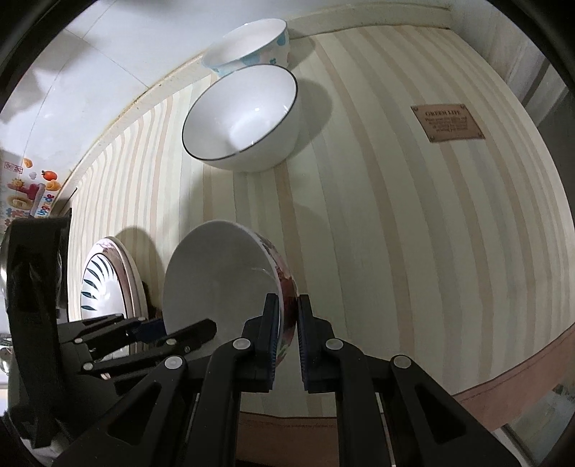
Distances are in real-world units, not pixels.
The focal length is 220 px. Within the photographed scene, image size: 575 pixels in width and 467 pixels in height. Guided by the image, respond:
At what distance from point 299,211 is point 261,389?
0.15 metres

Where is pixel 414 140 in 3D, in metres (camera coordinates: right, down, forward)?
(0.117, -0.095, 0.165)

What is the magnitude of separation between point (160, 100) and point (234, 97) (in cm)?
23.0

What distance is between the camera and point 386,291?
0.16m

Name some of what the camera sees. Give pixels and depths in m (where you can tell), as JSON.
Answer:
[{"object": "white wall", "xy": [108, 54]}, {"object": "brown label", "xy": [447, 122], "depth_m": 0.154}, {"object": "smaller pastel-spotted bowl", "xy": [248, 45]}]

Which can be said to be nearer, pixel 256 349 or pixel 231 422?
pixel 231 422

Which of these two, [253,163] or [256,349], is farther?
[253,163]

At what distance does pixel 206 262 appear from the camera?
0.561 ft

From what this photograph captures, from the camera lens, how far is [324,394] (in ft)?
0.52

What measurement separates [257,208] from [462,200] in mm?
187

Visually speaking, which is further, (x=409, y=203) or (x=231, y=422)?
(x=409, y=203)

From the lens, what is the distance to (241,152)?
0.15m

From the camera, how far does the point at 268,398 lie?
172mm

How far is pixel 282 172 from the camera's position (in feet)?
0.66

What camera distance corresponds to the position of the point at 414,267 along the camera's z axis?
0.15 m

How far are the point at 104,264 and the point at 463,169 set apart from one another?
1.423 feet

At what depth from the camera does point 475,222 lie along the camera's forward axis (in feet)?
0.45

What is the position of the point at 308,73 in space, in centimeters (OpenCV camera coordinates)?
(2.7, -20.7, 21.1)
